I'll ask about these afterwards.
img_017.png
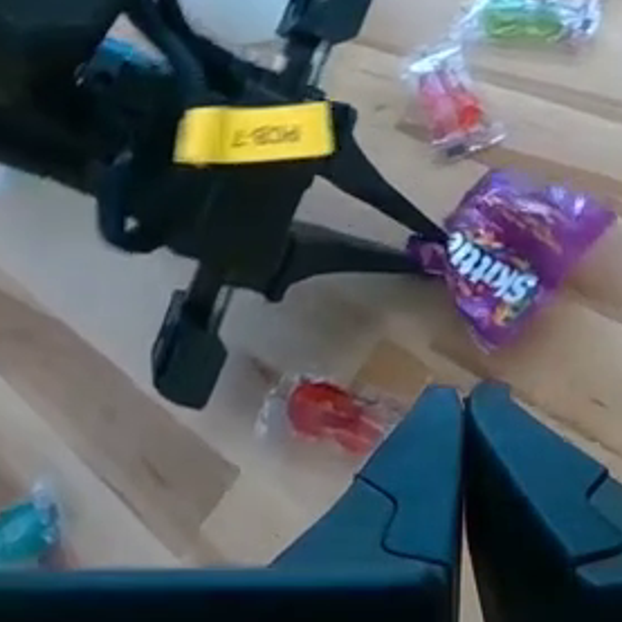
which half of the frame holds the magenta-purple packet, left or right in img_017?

right

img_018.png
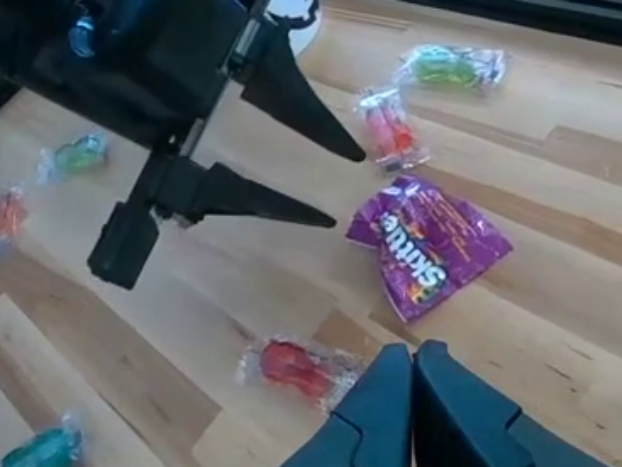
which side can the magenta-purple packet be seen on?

right

